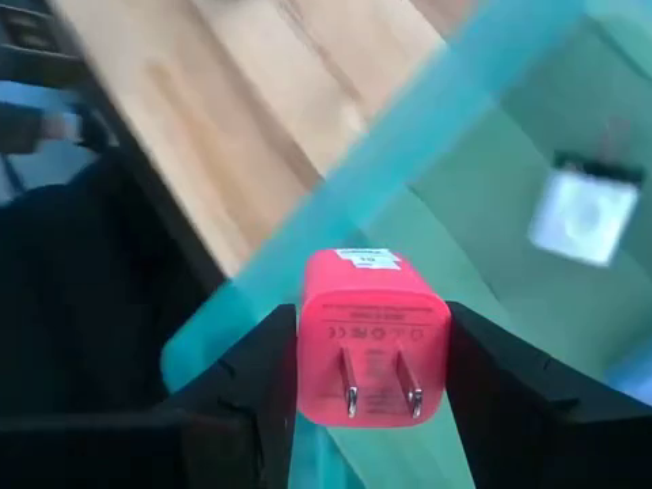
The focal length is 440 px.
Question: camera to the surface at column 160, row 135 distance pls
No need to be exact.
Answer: approximately 12 in

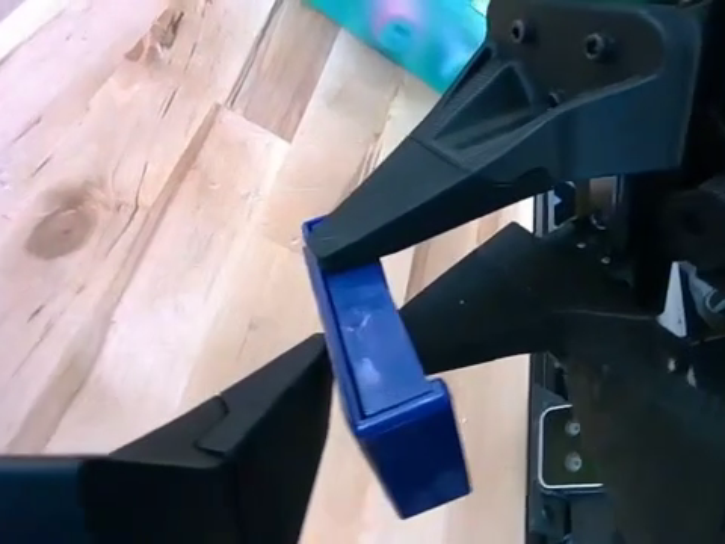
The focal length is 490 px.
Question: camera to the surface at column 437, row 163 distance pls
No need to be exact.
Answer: approximately 4 in

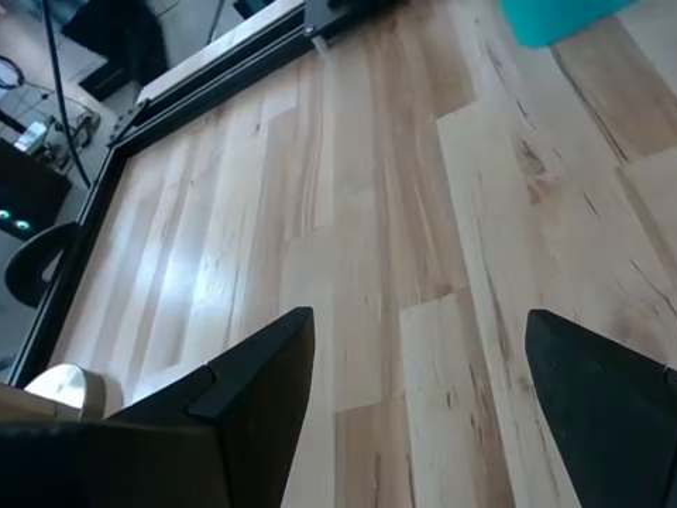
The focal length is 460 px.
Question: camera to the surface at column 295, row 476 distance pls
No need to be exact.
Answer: approximately 9 in

